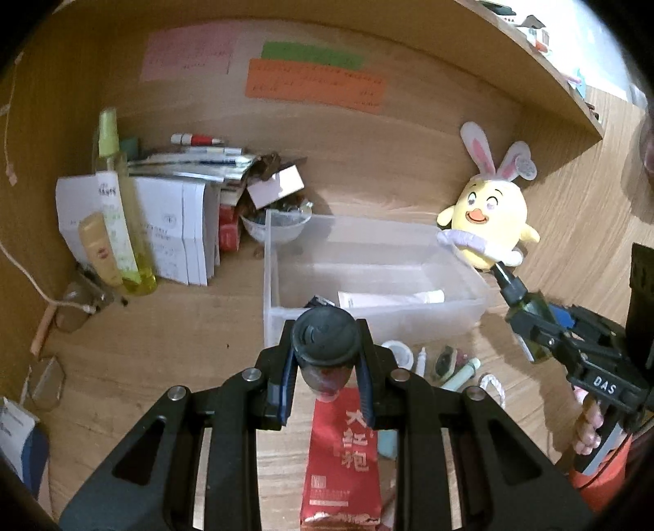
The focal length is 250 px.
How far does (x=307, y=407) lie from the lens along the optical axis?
19.4cm

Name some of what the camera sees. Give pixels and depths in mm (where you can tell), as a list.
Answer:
- clear plastic bin (462, 310)
- tall yellow bottle (119, 216): 185 mm
- dark-capped purple bottle (324, 341): 88 mm
- red packet (343, 461): 143 mm
- green bottle (538, 306): 141 mm
- white tube (392, 297): 309 mm

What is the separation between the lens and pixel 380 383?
0.240 feet

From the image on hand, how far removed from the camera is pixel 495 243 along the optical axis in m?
0.349

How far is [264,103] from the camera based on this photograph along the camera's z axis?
0.996ft

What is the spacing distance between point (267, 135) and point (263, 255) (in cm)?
18.2

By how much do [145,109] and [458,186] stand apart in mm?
585

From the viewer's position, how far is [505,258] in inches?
13.14

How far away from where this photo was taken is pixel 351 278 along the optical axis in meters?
0.343

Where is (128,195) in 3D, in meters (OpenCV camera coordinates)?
(-0.201, -0.069, 0.189)

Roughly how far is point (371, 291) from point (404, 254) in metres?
0.096

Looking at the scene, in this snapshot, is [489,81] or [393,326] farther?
[489,81]

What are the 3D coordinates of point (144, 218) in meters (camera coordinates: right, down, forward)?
(-0.202, -0.050, 0.223)

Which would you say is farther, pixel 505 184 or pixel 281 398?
pixel 505 184

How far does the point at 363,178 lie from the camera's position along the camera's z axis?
0.411 metres

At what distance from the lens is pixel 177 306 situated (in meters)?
0.250

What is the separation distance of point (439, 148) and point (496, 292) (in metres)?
0.284

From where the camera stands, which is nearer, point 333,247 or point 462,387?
point 462,387
